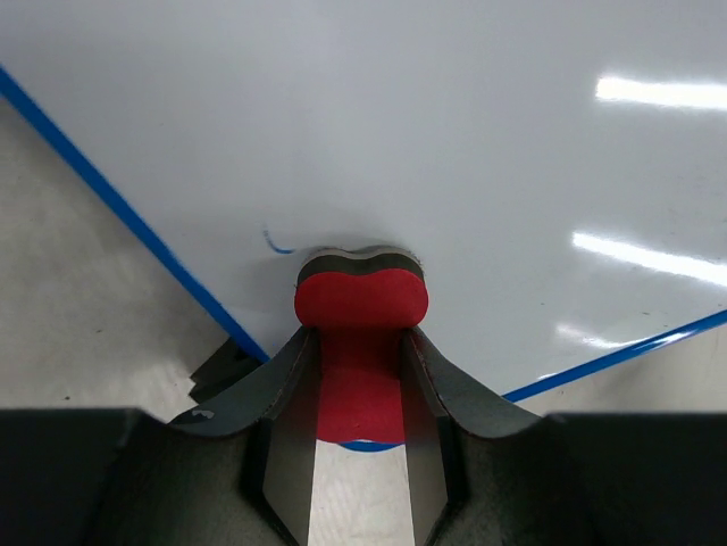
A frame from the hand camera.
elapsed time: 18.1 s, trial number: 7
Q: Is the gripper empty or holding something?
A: Holding something
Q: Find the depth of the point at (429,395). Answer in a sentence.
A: I'd say 86mm.
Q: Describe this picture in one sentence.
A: A dark two-fingered gripper holds a red and black eraser against a glossy white board with blue edges, above a pale floor.
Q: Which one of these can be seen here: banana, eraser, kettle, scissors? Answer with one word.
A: Eraser
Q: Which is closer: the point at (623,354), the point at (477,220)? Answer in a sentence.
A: The nearer one is the point at (477,220).
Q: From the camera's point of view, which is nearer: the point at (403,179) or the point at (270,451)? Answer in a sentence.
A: The point at (270,451) is closer.
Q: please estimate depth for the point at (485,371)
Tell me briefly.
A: About 163mm from the camera.
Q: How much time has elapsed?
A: 18.1 s
